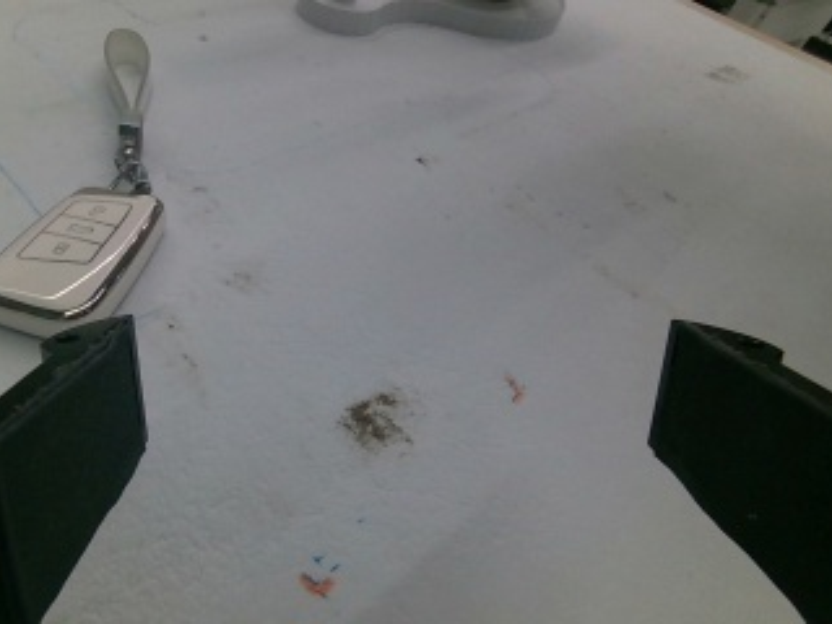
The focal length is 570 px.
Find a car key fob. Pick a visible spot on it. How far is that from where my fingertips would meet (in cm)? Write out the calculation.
Where the fingertips would meet: at (389, 349), depth ≈ 11.4 cm
Car key fob: at (55, 284), depth ≈ 17.6 cm
Ahead = object depth - fingertip depth = 17.6 - 11.4 = 6.2 cm
Right of the fingertips ≈ -9.9 cm
Down from the fingertips ≈ -1.6 cm
Total distance = √(ahead² + right² + down²) = √(6.2² + (-9.9)² + (-1.6)²) = 11.8 cm
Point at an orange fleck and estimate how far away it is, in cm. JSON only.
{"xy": [318, 588], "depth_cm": 14.8}
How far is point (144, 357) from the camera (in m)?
0.184
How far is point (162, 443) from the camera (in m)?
0.166
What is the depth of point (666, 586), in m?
0.167
